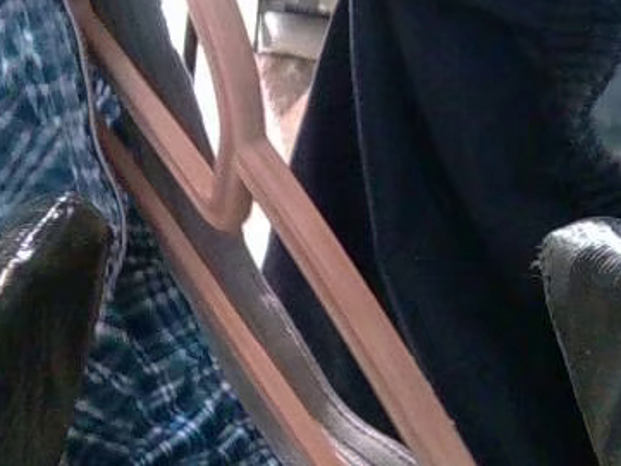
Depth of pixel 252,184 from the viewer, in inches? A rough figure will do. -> I'd say 6 inches.
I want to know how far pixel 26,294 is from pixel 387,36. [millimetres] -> It comes to 204 millimetres.
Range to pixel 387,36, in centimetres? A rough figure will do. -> The depth is 25 centimetres.
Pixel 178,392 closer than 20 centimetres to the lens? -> no
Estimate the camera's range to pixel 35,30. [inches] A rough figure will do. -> It's roughly 8 inches from the lens.
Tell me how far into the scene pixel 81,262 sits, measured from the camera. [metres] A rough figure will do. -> Roughly 0.09 metres from the viewpoint.
